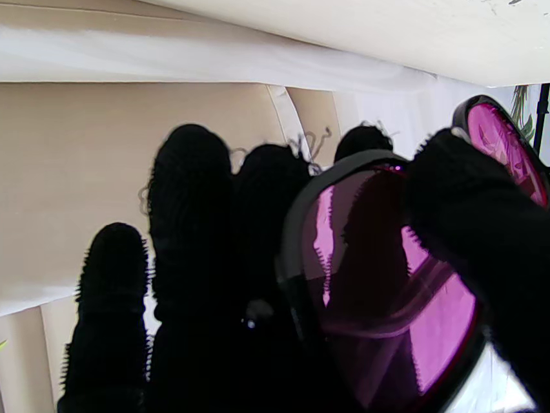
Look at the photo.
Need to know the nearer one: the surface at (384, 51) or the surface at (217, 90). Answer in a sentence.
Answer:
The closer one is the surface at (217, 90).
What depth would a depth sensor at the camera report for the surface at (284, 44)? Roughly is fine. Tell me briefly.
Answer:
Close to 0.48 m.
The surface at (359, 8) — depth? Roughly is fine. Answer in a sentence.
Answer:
Its depth is about 0.37 m.
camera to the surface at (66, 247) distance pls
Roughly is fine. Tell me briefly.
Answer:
0.36 m from the camera.
